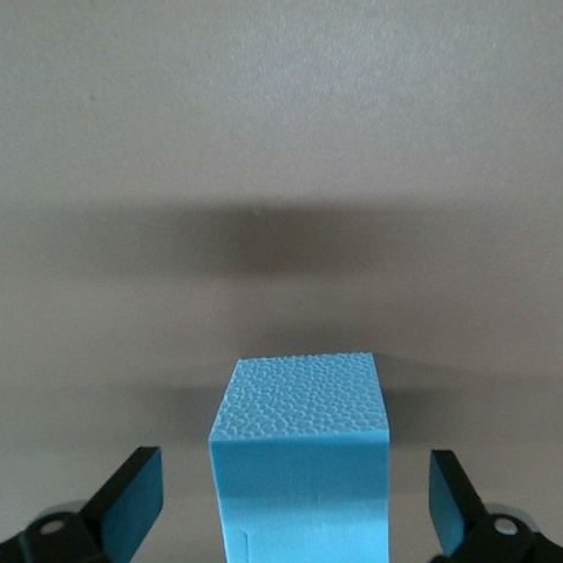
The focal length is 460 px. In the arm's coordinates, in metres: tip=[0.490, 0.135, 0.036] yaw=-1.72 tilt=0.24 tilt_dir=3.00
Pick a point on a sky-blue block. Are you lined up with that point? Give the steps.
Sky-blue block: at (300, 434)
Where the gripper would land: (297, 458)
Error right in the image ≈ 0.002 m
Error up in the image ≈ 0.021 m
Image right, in the arm's axes = (cos(yaw), sin(yaw)) = (cos(-1.72), sin(-1.72)) = (-0.149, -0.989)
Image up, in the arm's axes = (-sin(yaw), cos(yaw)) = (0.989, -0.149)
Move = error right × image right + error up × image up = 0.002 × (-0.149, -0.989) + 0.021 × (0.989, -0.149) = (0.020, -0.005) m
Goal = tip + move = (0.490, 0.135) + (0.020, -0.005) = (0.510, 0.130) m
Length of the move = √(0.020² + (-0.005)²) = 0.021 m
Lined up (within 0.02 m)? 0.021 ≥ 0.02, so no
